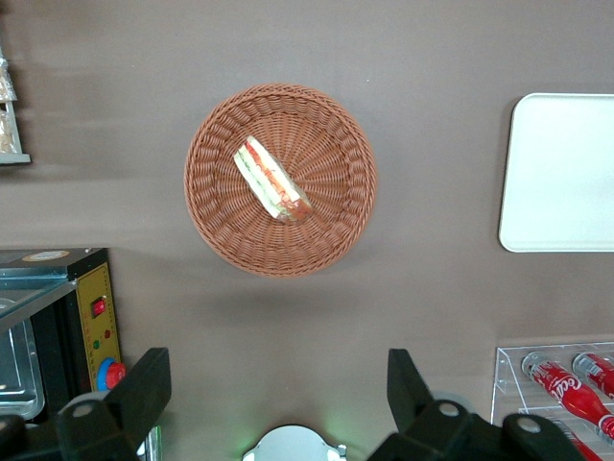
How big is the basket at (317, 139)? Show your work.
Actual span ~ 29.1 cm
Edge pixels: (267, 276), (292, 84)
Span in pixels = sqrt((292 - 267)**2 + (276 - 84)**2) = 194 px
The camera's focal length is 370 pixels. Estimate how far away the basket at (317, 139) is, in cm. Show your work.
Depth = focal length * actual span / span in pixels = 370 * 29.1 / 194 = 55.5 cm
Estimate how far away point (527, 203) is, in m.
0.63
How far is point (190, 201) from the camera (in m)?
0.57
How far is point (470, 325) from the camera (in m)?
0.68
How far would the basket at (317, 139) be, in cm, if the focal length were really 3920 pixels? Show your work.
Depth = focal length * actual span / span in pixels = 3920 * 29.1 / 194 = 588.0 cm
